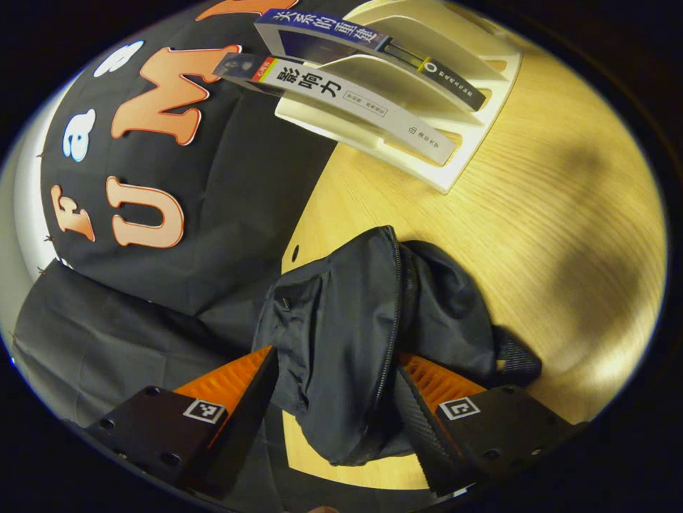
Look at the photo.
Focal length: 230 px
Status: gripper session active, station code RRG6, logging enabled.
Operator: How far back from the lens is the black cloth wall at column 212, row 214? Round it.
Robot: Depth: 58 cm.
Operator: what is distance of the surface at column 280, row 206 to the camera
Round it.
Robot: It's 63 cm away.
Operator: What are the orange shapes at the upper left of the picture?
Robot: Decorative letters
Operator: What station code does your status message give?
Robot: The station code is RRG6.
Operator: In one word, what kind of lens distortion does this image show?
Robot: Fisheye
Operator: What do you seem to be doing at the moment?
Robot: Gripping a black bag
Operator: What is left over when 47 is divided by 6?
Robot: The remainder is 5.
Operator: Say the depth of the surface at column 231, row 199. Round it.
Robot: 57 cm.
